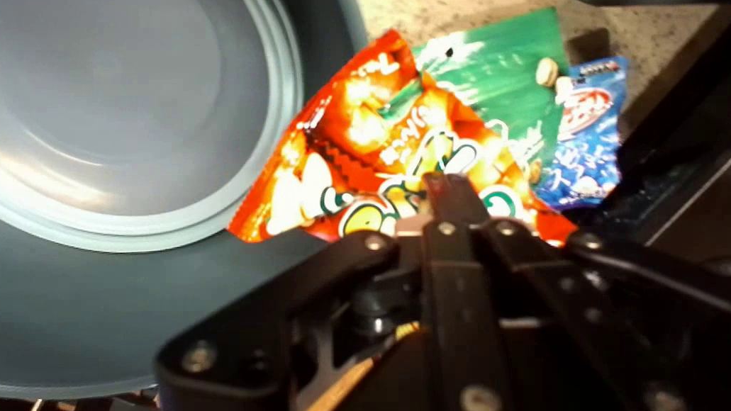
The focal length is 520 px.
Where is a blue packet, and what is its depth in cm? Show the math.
Location: (581, 174)
Edge pixels: (569, 208), (612, 57)
Apparent span = √((612 - 569)² + (208 - 57)²) = 157 px
Real span ≈ 11.5 cm
Depth = focal length × real span / apparent span = 520 × 11.5 / 157 = 38.1 cm
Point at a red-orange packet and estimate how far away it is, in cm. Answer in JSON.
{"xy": [383, 128], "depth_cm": 16.7}
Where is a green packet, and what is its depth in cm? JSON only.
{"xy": [481, 61], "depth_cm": 33.3}
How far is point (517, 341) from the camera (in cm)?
9.2
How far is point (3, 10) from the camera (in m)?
0.291
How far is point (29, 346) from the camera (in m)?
0.267
